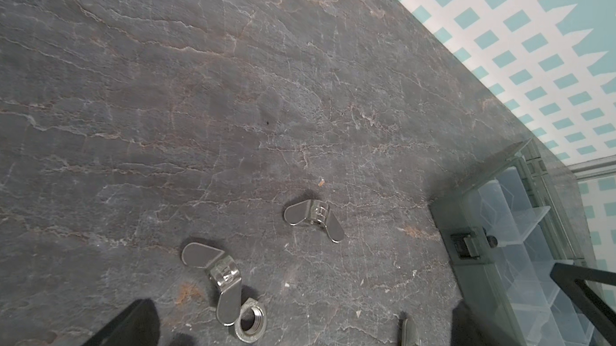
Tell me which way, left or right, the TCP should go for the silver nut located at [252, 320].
Left!
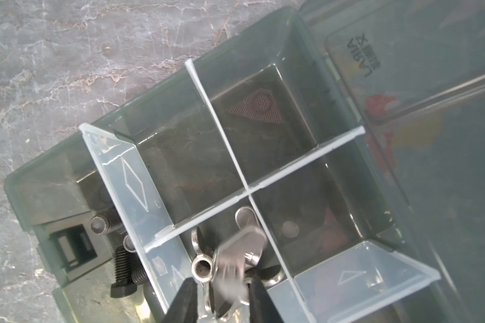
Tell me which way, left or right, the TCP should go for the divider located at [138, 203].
Left!
